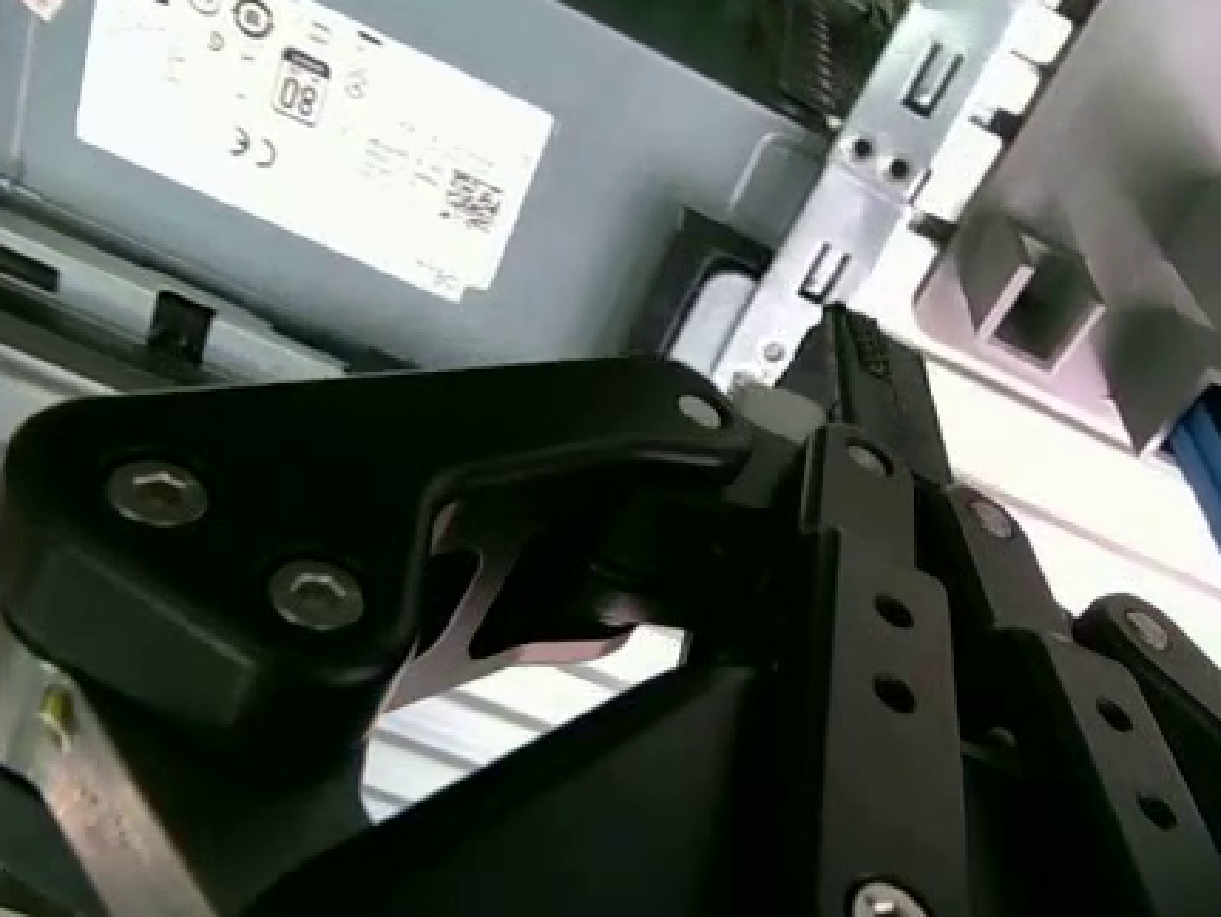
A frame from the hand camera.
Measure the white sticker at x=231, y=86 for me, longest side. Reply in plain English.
Best guess, 7.7 cm.
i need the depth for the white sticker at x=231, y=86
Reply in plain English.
Approximately 19.6 cm.
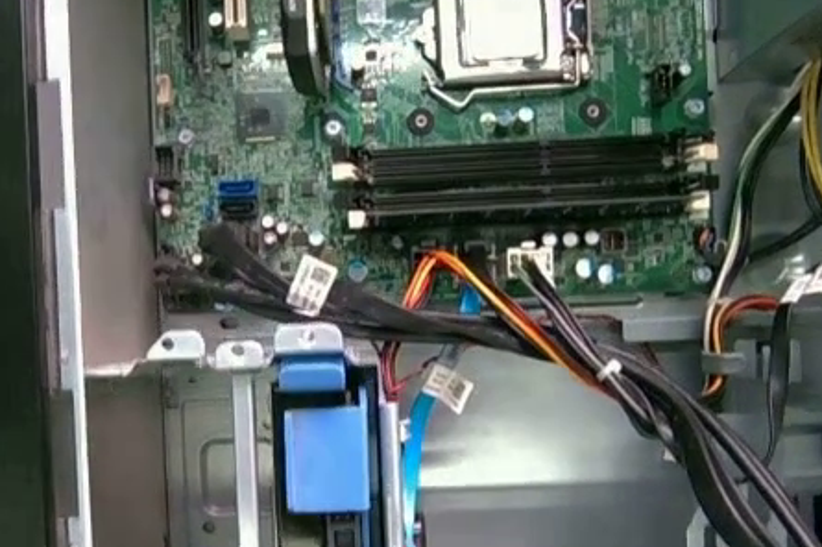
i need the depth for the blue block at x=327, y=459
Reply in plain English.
Approximately 18.6 cm.
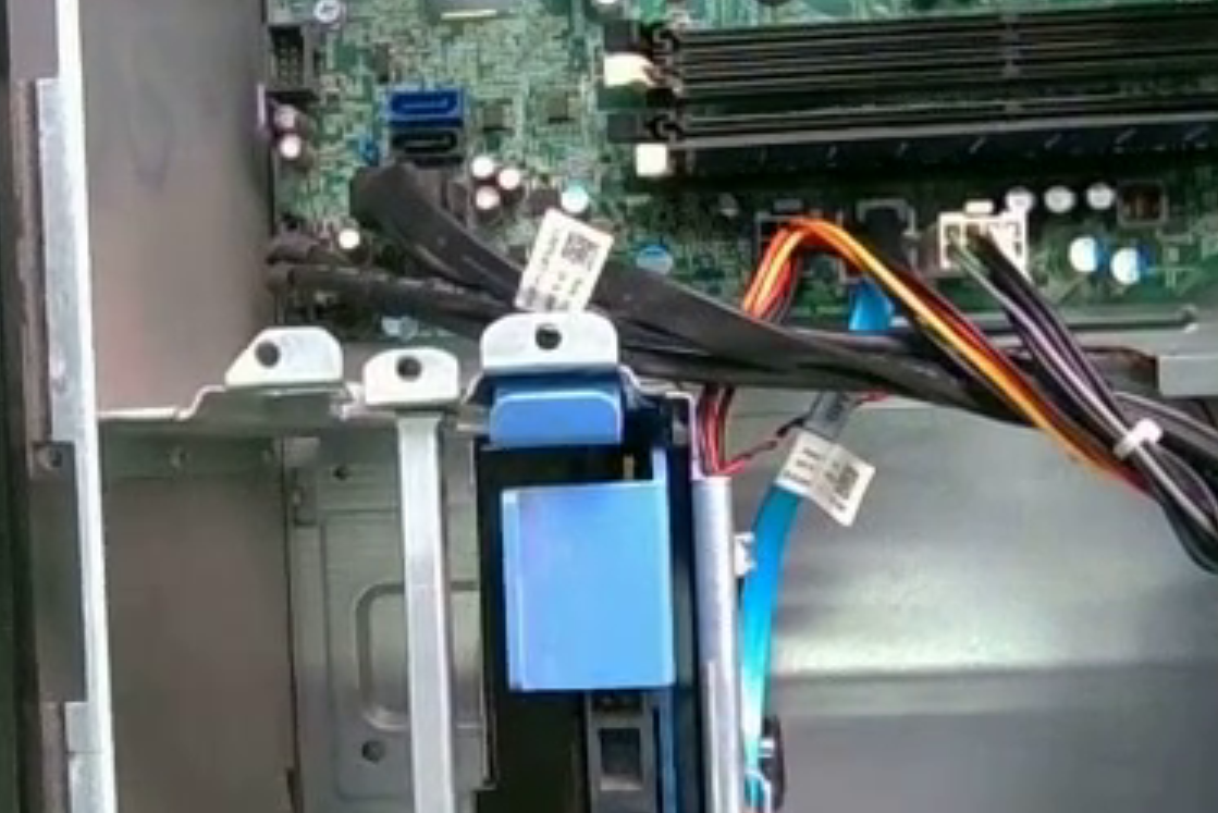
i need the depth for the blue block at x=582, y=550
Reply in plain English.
Approximately 16.4 cm.
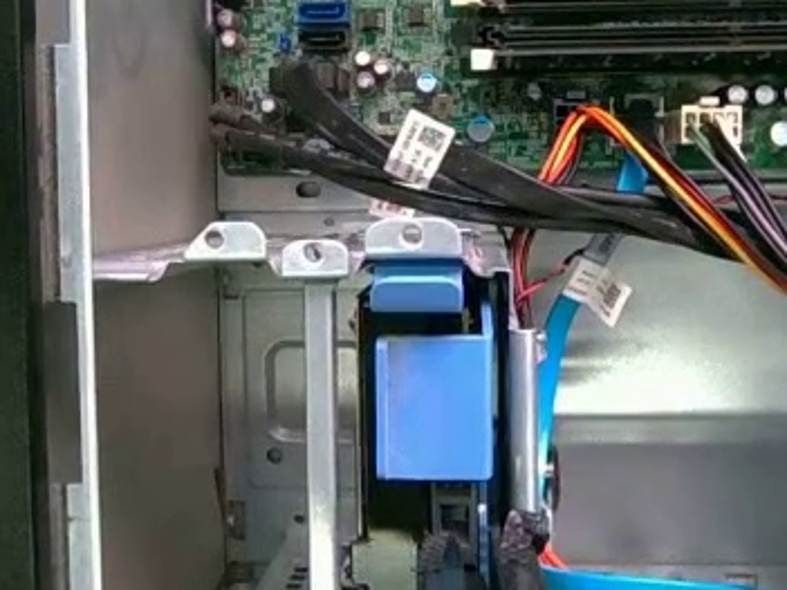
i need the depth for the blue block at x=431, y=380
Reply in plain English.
Approximately 16.1 cm.
